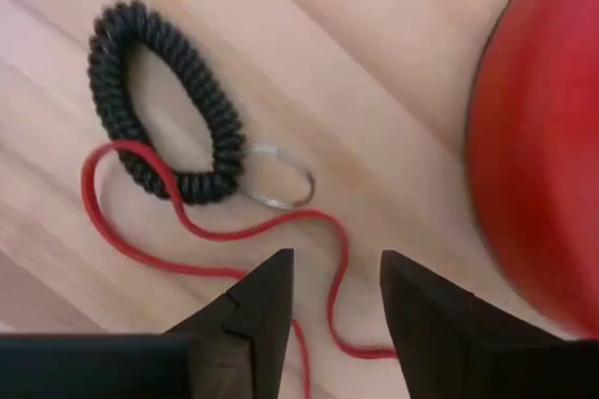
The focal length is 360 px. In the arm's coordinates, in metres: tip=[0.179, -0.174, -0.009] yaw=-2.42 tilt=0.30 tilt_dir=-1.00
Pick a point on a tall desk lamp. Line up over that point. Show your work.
Tall desk lamp: pixel (579, 155)
Where the gripper would land: (343, 260)
Gap right in the image ≈ 0.056 m
Gap up in the image ≈ 0.032 m
Image right, in the arm's axes = (cos(yaw), sin(yaw)) = (cos(-2.42), sin(-2.42)) = (-0.751, -0.661)
Image up, in the arm's axes = (-sin(yaw), cos(yaw)) = (0.661, -0.751)
Move = gap right × image right + gap up × image up = 0.056 × (-0.751, -0.661) + 0.032 × (0.661, -0.751) = (-0.021, -0.061) m
Goal = tip + move = (0.179, -0.174) + (-0.021, -0.061) = (0.158, -0.235) m
Length of the move = √((-0.021)² + (-0.061)²) = 0.065 m
Lined up before moving (within 0.02 m)? 0.065 ≥ 0.02, so no
